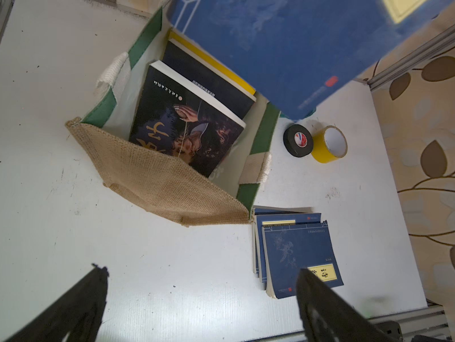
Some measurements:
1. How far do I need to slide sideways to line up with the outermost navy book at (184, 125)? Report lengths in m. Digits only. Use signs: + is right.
-0.024
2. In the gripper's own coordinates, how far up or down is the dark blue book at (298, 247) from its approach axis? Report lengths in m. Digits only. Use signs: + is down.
+0.248
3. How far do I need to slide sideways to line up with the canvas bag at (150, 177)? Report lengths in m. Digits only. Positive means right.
-0.056
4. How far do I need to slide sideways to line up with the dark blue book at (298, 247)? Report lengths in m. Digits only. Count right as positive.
+0.217
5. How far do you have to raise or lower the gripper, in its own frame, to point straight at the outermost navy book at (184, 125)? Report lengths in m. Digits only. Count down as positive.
-0.021
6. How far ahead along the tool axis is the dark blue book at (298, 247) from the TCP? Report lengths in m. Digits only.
0.245
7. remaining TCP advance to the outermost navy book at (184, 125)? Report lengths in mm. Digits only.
199
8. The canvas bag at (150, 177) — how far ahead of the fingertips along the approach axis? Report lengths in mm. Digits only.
121
